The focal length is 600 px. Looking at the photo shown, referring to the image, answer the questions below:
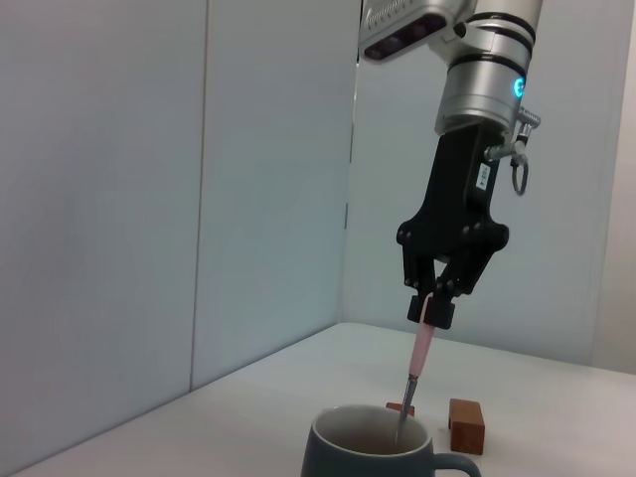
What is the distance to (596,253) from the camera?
0.901m

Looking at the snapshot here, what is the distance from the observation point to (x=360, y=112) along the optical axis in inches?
39.60

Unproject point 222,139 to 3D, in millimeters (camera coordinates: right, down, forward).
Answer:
(-101, -115, 686)

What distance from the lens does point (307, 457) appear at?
0.404 m

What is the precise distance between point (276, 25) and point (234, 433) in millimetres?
490

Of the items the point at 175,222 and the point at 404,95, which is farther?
the point at 404,95

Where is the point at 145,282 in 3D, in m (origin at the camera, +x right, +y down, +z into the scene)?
(-0.164, 0.041, 0.600)

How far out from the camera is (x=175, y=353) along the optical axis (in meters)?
0.654

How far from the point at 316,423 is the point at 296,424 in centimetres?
21.6

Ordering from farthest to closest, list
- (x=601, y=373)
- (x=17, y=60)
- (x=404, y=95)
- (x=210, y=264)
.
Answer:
(x=404, y=95)
(x=601, y=373)
(x=210, y=264)
(x=17, y=60)

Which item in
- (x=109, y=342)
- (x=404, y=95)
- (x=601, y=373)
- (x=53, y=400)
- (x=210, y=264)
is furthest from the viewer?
(x=404, y=95)

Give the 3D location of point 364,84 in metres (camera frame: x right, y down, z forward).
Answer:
(0.087, -0.257, 0.999)

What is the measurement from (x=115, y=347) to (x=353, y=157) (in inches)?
22.20

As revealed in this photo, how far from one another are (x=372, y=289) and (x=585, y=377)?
1.140ft

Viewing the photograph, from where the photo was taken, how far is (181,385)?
67.1 centimetres

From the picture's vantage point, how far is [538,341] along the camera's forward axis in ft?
3.065

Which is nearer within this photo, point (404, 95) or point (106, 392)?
point (106, 392)

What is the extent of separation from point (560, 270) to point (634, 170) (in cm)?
31.5

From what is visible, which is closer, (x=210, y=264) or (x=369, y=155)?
(x=210, y=264)

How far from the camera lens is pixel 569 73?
0.890 metres

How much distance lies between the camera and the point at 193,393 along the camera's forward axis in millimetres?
685

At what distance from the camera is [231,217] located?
718 millimetres

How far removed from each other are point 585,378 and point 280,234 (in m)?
0.457
